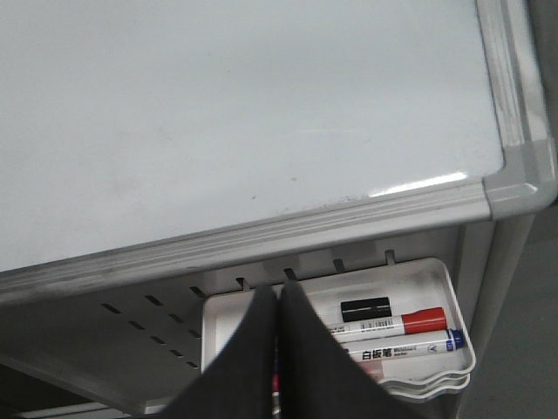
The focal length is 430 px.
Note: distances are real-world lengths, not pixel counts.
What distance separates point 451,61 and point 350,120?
5.2cm

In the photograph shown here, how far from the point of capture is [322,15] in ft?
0.66

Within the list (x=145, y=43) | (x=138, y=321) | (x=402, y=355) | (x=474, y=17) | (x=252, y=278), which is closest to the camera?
(x=474, y=17)

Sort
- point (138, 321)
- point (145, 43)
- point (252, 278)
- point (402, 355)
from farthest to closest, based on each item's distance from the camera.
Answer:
point (138, 321)
point (252, 278)
point (402, 355)
point (145, 43)

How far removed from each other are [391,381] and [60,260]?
0.754 ft

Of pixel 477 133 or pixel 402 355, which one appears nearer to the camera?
pixel 477 133

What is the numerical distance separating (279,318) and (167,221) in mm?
140

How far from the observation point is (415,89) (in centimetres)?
19.9

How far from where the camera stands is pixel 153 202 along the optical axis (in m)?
0.22

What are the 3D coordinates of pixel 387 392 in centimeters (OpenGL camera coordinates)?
(1.7, -3.0, -6.8)

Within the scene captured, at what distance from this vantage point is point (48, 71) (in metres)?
0.22

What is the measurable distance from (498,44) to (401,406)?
17.9 cm

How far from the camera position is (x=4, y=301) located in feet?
0.77

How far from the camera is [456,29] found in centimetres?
19.4

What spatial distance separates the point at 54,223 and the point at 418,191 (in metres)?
0.19

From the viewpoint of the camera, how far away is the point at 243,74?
0.683 feet

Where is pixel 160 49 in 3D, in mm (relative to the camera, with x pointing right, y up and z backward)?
(-60, 74, -211)

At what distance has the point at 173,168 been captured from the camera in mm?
218

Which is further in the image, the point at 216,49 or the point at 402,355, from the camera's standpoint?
the point at 402,355

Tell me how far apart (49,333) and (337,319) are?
261 millimetres

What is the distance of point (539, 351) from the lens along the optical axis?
0.88 metres

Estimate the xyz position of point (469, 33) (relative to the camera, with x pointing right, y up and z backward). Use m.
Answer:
(0.084, 0.075, -0.193)

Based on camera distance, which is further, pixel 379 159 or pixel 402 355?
pixel 402 355
